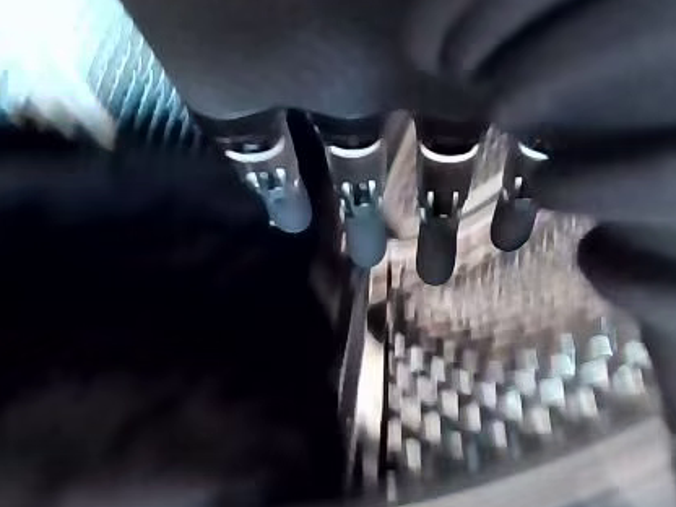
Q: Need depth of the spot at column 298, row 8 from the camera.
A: 2.9 inches
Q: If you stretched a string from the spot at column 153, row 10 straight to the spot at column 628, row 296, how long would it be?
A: 3.0 inches
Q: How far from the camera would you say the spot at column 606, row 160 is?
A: 2.4 inches
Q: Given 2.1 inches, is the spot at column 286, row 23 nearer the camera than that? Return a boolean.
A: False
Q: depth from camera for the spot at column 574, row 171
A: 2.6 inches
